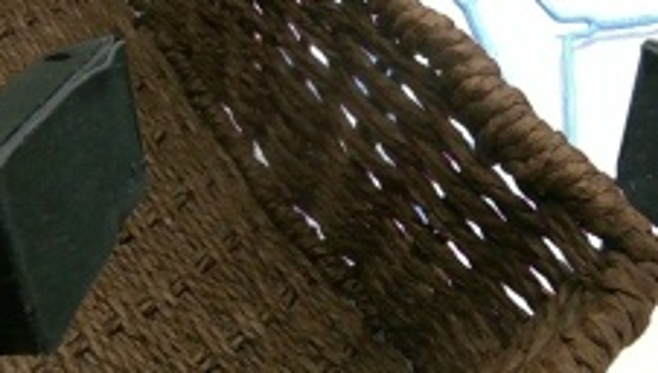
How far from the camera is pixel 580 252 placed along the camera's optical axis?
11.3 cm

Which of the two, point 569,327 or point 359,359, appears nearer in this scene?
point 569,327

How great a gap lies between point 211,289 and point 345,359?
4.8cm

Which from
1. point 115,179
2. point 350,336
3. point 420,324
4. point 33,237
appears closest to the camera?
point 33,237

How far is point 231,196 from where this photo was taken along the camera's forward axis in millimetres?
227

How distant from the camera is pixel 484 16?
29.9cm

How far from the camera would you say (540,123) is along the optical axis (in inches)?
4.42

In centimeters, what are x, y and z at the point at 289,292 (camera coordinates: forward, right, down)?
(21.3, -1.3, 3.5)

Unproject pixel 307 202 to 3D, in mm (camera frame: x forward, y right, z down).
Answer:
(211, -7, 5)

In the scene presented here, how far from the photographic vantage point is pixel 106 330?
0.198m

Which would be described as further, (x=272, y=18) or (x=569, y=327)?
(x=272, y=18)

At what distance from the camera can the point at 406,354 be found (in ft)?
0.678

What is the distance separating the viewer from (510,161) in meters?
0.116

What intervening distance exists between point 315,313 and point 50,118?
14.6 cm

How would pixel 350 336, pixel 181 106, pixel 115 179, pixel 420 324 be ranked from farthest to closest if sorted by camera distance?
pixel 181 106
pixel 350 336
pixel 420 324
pixel 115 179

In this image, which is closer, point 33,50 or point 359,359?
point 359,359

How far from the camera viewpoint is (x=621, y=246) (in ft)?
0.326

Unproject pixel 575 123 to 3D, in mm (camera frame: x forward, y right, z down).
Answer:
(274, 109, -28)

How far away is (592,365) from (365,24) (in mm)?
80

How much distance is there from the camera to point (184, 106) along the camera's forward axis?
0.242m

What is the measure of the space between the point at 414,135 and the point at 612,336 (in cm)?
6.1

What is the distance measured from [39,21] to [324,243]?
5.84 inches

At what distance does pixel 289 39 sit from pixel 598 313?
10.3 centimetres
